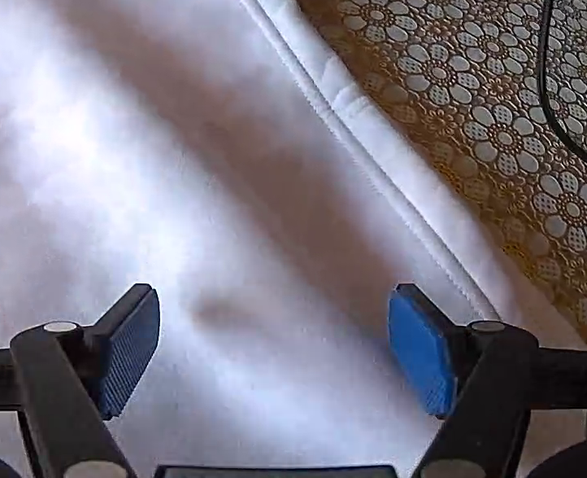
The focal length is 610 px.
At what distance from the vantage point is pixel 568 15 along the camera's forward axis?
33.7 centimetres

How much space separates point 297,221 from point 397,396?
0.220ft

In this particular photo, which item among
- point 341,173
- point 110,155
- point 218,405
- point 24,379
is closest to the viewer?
point 24,379

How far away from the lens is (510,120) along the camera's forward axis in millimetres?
269

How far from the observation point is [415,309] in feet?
0.448

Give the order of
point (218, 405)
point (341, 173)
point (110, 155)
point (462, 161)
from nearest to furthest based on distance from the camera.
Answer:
point (218, 405)
point (110, 155)
point (341, 173)
point (462, 161)

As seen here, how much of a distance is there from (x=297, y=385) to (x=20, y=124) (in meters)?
0.128

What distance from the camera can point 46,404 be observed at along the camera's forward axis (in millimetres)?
79

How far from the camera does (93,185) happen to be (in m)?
0.189

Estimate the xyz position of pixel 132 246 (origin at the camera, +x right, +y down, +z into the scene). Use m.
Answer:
(-0.049, 0.003, 0.181)

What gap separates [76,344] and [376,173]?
0.455 ft

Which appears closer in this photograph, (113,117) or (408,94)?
(113,117)

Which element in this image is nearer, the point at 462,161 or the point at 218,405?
the point at 218,405

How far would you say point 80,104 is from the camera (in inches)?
7.84

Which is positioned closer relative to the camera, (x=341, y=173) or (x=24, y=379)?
(x=24, y=379)

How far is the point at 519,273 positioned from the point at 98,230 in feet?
0.480

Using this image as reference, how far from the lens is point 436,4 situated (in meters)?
0.304

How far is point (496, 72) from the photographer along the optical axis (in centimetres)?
28.5

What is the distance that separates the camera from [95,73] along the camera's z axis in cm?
20.5

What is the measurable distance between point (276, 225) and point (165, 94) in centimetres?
6.6

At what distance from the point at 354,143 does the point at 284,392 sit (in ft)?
0.332

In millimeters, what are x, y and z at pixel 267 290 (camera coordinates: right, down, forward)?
(-8, 15, 179)

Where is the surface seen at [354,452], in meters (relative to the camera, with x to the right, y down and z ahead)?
(0.017, 0.060, 0.163)
